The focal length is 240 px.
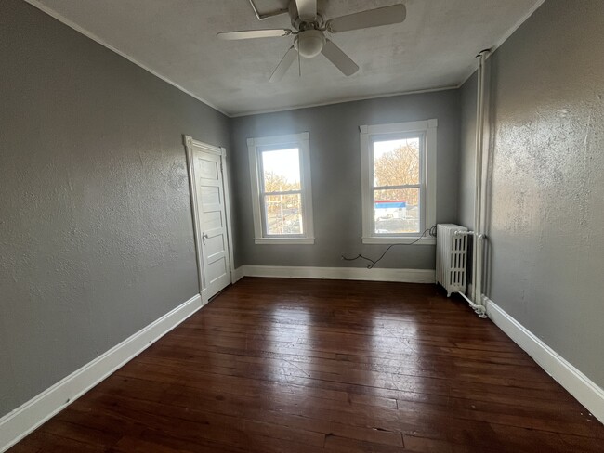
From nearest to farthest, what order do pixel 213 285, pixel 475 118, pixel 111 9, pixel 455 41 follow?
pixel 111 9
pixel 455 41
pixel 475 118
pixel 213 285

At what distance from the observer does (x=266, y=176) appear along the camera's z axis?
3928mm

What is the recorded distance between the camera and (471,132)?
2830mm

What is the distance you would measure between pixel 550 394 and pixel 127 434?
2.56 meters

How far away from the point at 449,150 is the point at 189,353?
12.3ft

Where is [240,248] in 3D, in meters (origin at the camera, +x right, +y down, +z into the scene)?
(-1.04, 0.37, 4.10)

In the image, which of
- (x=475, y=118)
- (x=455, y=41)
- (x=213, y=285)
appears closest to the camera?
(x=455, y=41)

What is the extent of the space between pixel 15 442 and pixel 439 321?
3.18m

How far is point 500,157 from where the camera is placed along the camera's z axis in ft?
7.38

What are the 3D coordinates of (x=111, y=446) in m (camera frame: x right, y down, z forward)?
(-1.03, 1.20, 1.33)

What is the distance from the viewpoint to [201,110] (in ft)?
10.4

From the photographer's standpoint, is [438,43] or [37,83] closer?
[37,83]

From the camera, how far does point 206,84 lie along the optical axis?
2.79 metres

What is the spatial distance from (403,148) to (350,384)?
296 centimetres

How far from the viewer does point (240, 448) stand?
1.28 metres

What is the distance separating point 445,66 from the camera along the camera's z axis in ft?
8.56

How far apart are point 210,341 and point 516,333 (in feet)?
8.78

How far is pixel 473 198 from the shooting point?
109 inches

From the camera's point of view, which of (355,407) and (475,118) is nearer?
(355,407)

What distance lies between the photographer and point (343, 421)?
1.41 metres

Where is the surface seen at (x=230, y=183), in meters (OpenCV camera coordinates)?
(-1.12, -0.68, 3.86)

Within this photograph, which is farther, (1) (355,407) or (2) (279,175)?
(2) (279,175)

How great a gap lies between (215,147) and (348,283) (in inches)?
108
